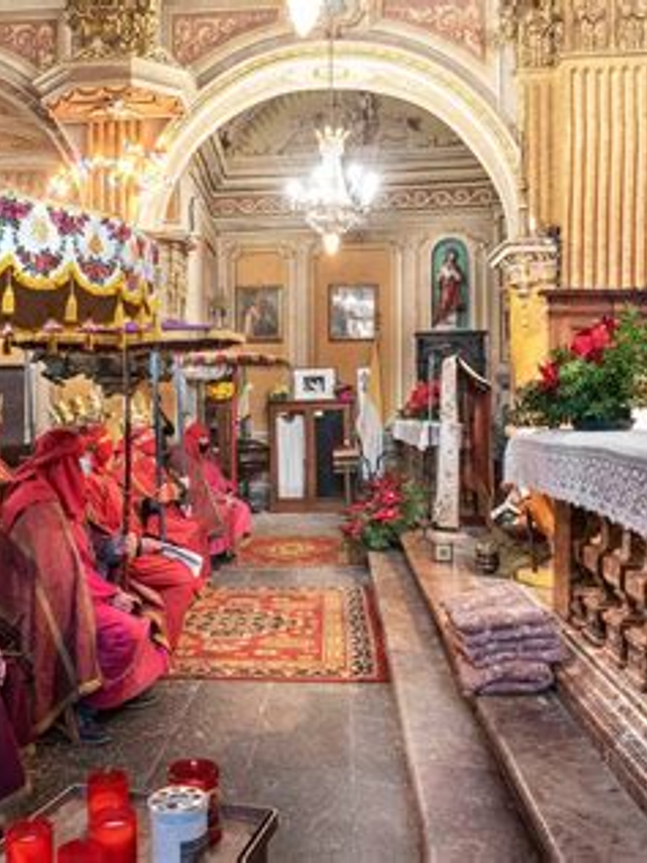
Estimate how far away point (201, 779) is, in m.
2.355
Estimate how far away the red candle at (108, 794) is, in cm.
230.1
